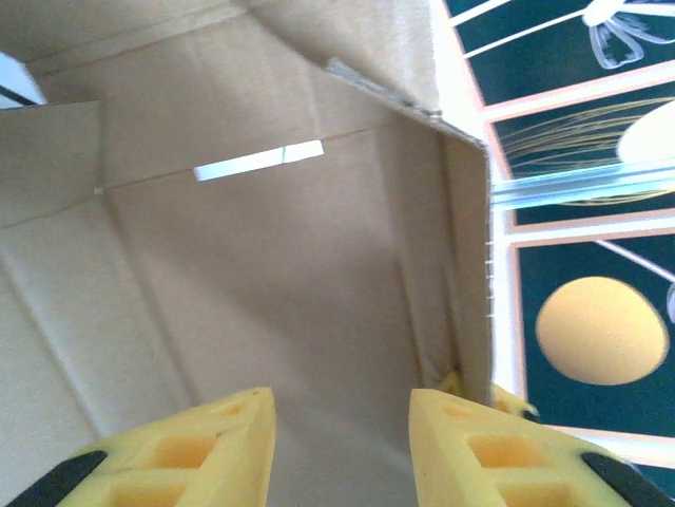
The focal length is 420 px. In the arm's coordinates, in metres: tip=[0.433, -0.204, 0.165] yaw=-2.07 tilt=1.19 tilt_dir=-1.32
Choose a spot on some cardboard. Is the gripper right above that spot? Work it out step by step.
Cardboard: at (322, 279)
Spot straight below the gripper: (4, 382)
Offset right in the image ≈ 0.078 m
Offset up in the image ≈ 0.046 m
Image right, in the arm's axes = (cos(yaw), sin(yaw)) = (cos(-2.07), sin(-2.07)) = (-0.479, -0.878)
Image up, in the arm's axes = (-sin(yaw), cos(yaw)) = (0.878, -0.479)
Move = offset right × image right + offset up × image up = 0.078 × (-0.479, -0.878) + 0.046 × (0.878, -0.479) = (0.003, -0.091) m
Goal = tip + move = (0.433, -0.204) + (0.003, -0.091) = (0.436, -0.295) m
Distance to move = √(0.003² + (-0.091)²) = 0.091 m
Lined up (within 0.02 m)? 0.091 ≥ 0.02, so no
